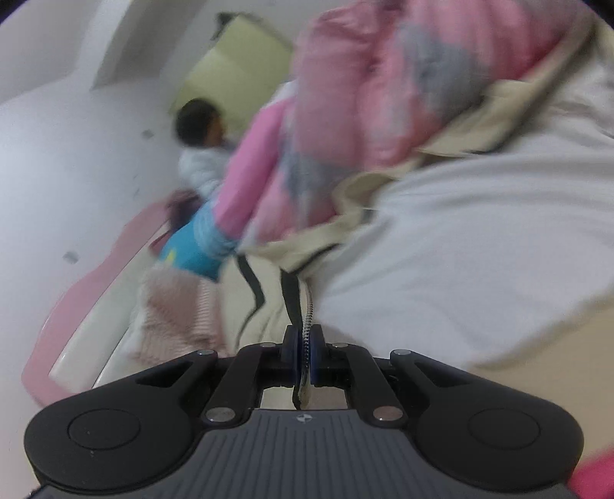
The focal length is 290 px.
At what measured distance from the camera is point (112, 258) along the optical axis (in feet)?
3.849

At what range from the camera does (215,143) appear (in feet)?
3.530

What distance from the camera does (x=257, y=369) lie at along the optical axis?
0.082m

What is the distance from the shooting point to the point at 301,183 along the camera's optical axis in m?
0.529

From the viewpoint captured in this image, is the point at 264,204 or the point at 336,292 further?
the point at 264,204

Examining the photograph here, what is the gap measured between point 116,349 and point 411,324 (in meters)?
1.129

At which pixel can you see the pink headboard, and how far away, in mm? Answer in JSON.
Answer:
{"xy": [77, 303], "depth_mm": 957}

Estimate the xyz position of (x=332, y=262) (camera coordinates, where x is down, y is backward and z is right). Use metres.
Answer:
(-0.004, -0.394, 0.037)

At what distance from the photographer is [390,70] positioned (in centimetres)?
41.8

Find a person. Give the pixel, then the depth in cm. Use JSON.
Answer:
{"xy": [199, 141], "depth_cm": 103.4}

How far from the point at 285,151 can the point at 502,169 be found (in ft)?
1.571

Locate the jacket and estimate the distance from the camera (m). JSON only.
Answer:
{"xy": [460, 249], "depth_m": 0.233}

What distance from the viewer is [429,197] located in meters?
0.322

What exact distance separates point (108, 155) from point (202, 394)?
198.4cm

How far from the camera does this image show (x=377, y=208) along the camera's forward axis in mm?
398

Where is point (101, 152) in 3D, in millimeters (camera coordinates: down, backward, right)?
(-723, -1404, -1306)

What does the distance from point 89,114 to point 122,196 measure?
0.852m

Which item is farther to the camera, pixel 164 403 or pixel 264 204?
pixel 264 204

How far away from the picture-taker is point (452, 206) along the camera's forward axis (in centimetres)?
28.0

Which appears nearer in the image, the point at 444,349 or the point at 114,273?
the point at 444,349
